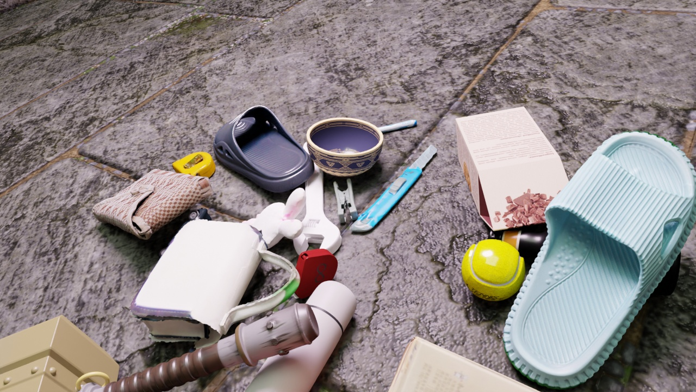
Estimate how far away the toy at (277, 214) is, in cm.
66.8
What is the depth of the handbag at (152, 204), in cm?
74.2
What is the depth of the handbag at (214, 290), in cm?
58.3
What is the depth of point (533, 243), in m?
0.51
